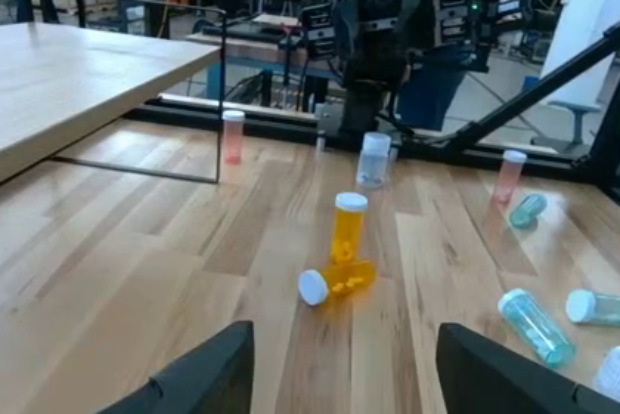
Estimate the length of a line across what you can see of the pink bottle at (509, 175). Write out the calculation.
Real size: about 6.6 cm
Edges: (503, 203), (516, 151)
Apparent size = sqrt((516 - 503)^2 + (203 - 151)^2) = 54 px
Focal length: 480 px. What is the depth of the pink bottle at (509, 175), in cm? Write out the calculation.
Distance = focal length * real size / apparent size = 480 * 6.6 / 54 = 58.7 cm
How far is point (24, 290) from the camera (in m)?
0.348
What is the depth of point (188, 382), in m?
0.074
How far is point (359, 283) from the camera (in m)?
0.401
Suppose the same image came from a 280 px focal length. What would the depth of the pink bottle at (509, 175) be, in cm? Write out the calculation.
Distance = focal length * real size / apparent size = 280 * 6.6 / 54 = 34.2 cm
